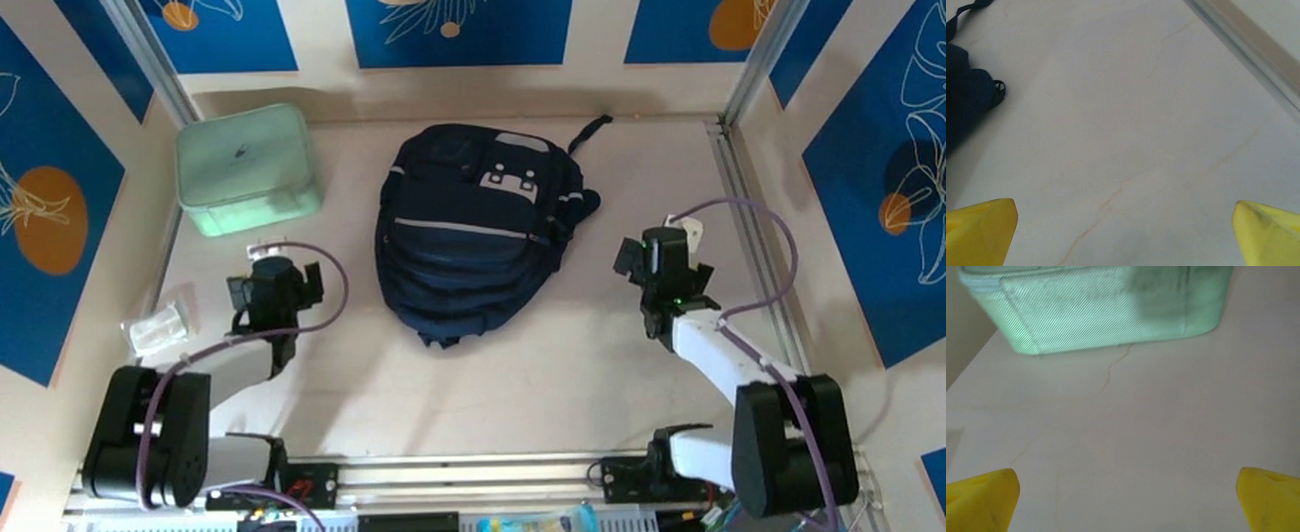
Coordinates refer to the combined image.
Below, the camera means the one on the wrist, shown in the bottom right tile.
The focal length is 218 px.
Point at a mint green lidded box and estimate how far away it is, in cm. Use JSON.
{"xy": [1101, 307], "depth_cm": 20.1}
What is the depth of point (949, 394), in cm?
23.9
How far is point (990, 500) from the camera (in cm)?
7.7
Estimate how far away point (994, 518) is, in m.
0.079
